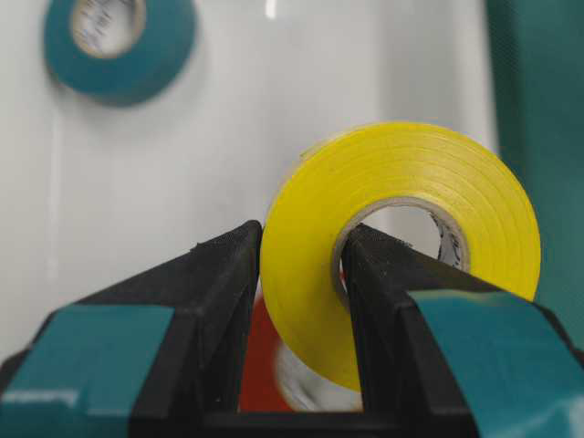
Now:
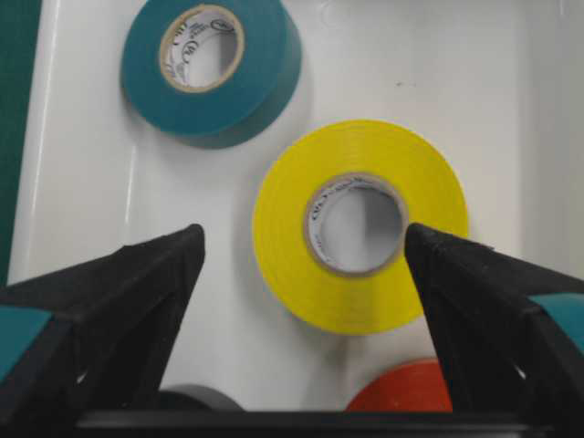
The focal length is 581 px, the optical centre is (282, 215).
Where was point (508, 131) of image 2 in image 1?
[368, 77]
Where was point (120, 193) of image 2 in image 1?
[48, 151]
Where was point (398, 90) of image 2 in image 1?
[279, 48]
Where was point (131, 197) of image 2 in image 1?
[58, 154]
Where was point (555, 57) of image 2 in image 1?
[404, 14]
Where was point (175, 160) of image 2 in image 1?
[95, 119]
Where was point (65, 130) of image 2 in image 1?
out of view
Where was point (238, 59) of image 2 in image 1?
[141, 28]
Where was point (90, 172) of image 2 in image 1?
[19, 132]
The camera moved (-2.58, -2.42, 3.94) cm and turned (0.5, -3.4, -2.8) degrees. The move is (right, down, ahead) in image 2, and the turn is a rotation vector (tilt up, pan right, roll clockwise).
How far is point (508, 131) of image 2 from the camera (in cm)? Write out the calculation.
Match in image 1: (368, 77)
Lens distortion: small
Corrected for the turn = (368, 77) rotated by (-0.5, 3.4, 2.8) degrees = (410, 86)
Parallax in x = 410 - 508 = -98 px
Pixels from centre = 410 - 282 = 128 px
Depth = (focal length * move right - pixels from centre * move ahead) / parallax = (581 * (-2.58) - 128 * 3.94) / (-98) = (-1498.98 - 504.32) / (-98) = -2003.3 / (-98) = 20.4 cm
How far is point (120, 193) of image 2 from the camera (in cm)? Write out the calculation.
Match in image 1: (48, 151)
Lens distortion: small
Corrected for the turn = (48, 151) rotated by (-0.5, 3.4, 2.8) degrees = (91, 147)
Parallax in y = 147 - 193 = -46 px
Pixels from centre = 147 - 215 = -68 px
Depth = (focal length * move down - pixels from centre * move ahead) / parallax = (581 * (-2.42) - (-68) * 3.94) / (-46) = (-1406.02 - (-267.92)) / (-46) = -1138.1 / (-46) = 24.7 cm
